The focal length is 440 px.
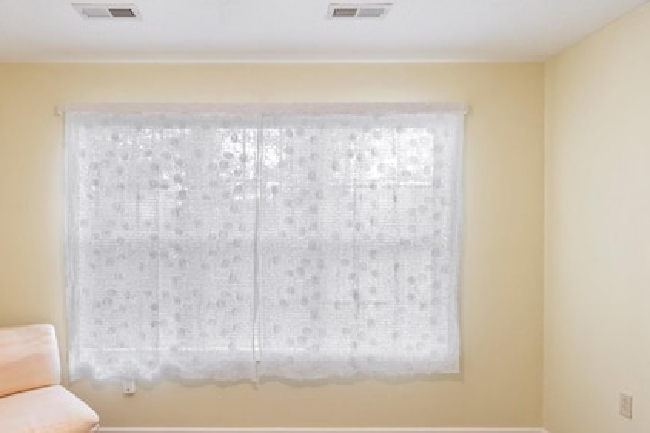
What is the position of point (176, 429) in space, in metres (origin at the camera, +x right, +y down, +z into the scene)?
(-0.98, 1.39, 2.73)

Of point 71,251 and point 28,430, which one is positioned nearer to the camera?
point 28,430

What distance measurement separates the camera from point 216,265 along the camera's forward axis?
2759 mm

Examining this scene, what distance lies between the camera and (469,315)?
301 cm

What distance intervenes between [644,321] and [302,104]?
2132mm

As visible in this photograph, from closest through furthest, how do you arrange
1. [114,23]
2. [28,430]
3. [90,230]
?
[28,430] < [114,23] < [90,230]

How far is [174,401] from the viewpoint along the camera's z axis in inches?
108

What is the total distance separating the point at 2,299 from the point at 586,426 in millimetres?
3628

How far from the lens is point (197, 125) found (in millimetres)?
2741

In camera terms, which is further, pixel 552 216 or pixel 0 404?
pixel 552 216

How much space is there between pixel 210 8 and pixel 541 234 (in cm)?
246

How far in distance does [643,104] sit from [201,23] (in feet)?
7.30

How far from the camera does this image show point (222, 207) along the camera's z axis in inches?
109

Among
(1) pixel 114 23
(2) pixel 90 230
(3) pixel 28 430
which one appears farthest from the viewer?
(2) pixel 90 230

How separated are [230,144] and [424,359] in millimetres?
1863

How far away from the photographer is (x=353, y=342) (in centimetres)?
285

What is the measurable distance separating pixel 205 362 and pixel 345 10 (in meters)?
2.20

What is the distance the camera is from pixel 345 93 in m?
2.92

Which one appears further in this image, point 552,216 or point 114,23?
point 552,216

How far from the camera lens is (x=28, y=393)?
2212 mm

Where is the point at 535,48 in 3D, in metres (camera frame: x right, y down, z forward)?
(1.23, -1.00, 2.87)

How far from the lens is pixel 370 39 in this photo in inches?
103

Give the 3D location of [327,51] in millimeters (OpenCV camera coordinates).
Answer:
(-5, -1002, 2744)
